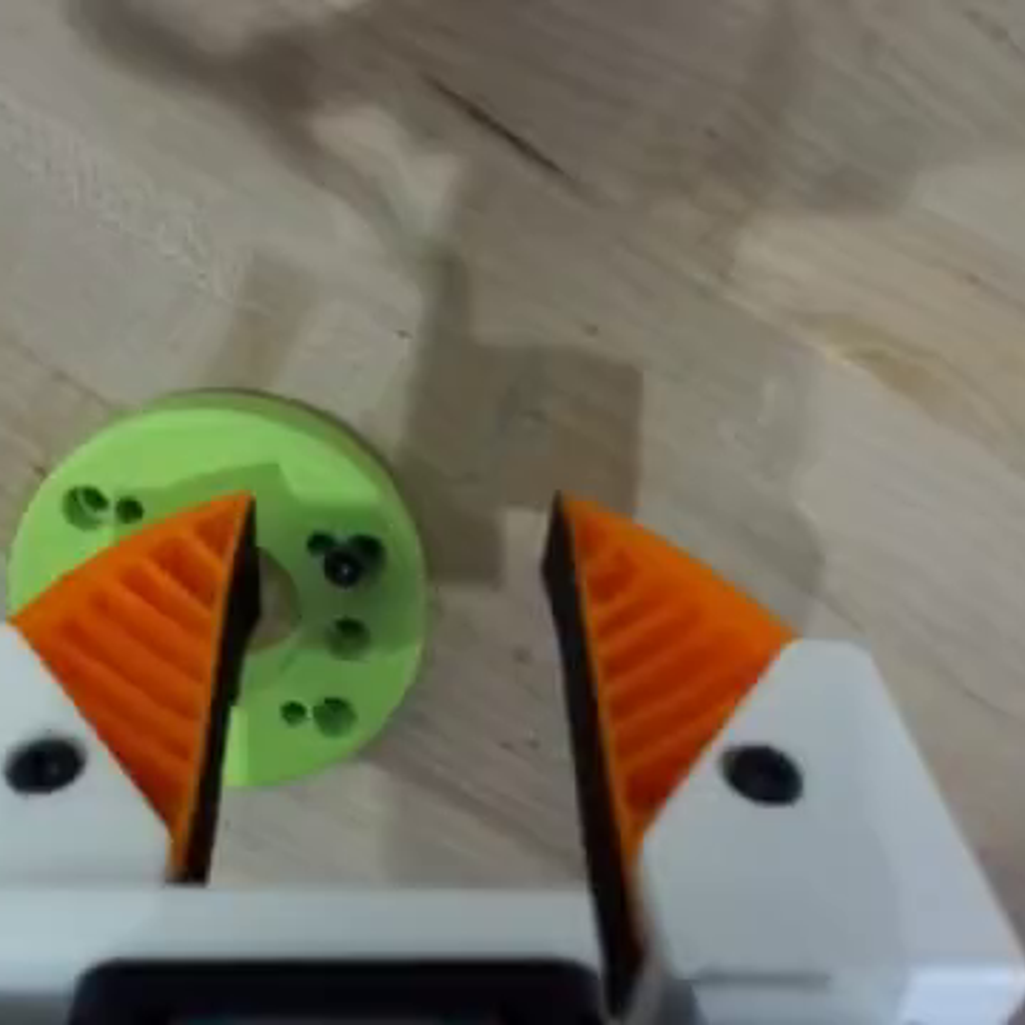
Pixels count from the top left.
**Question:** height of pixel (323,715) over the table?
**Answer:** Its height is 0.019 meters.

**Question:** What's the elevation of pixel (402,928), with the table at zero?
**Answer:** Its height is 0.147 meters.

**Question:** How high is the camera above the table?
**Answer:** It's 0.218 meters up.

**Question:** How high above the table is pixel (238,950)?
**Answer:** Its height is 0.149 meters.

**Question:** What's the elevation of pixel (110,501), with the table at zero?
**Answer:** It's 0.040 meters up.

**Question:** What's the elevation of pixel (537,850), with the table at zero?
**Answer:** Its height is 0.000 meters.

